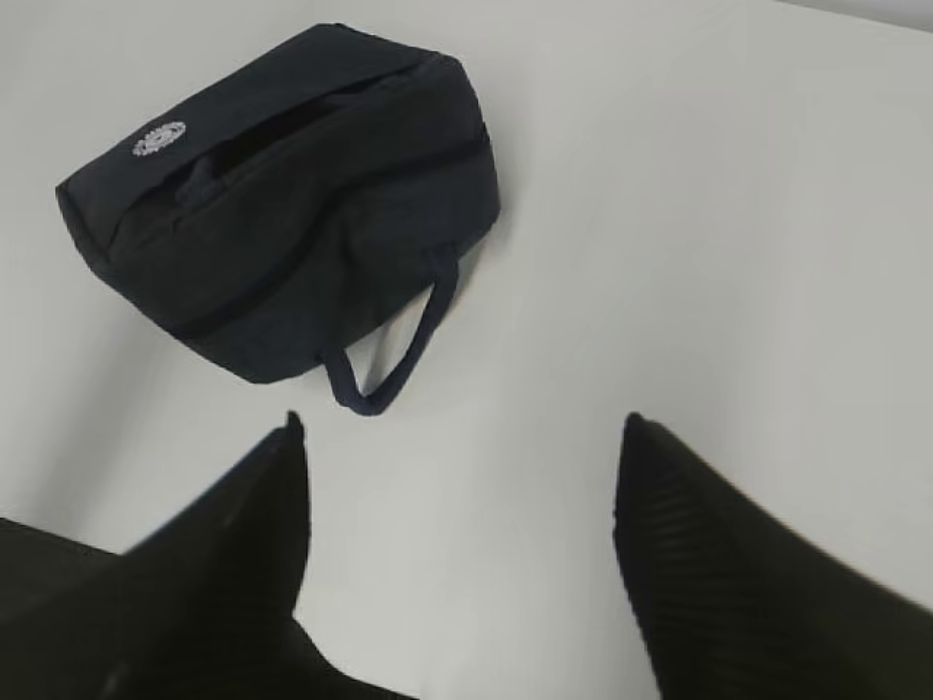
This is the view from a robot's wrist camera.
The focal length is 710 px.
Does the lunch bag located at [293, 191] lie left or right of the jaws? left
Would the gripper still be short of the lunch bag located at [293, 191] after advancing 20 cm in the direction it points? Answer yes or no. yes
